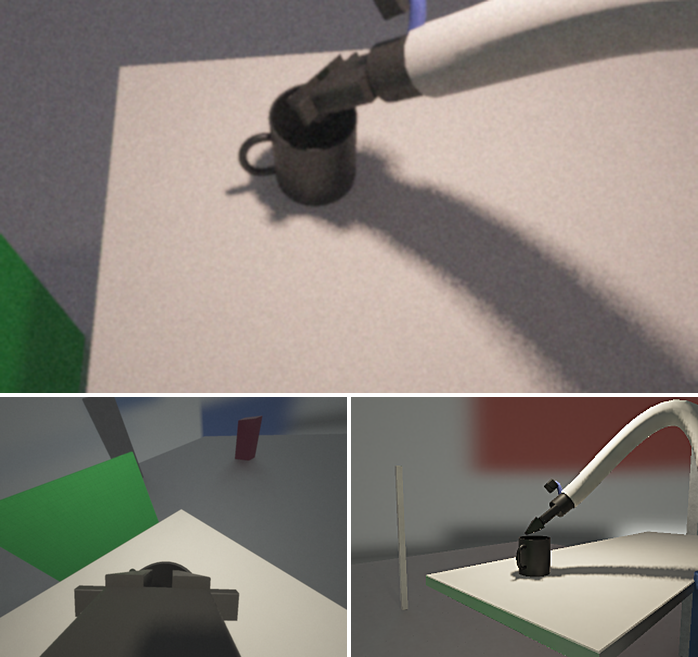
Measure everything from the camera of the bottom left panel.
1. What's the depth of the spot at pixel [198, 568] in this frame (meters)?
Around 0.253 m.
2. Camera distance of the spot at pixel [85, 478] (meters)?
Depth: 0.481 m.
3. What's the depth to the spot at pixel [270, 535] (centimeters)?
I'd estimate 125.1 cm.
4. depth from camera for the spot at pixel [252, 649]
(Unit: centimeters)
It's roughly 16.0 cm from the lens.
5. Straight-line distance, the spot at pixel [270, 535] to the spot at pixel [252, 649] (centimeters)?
137.0 cm
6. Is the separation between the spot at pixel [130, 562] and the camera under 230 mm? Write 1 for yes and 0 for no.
0
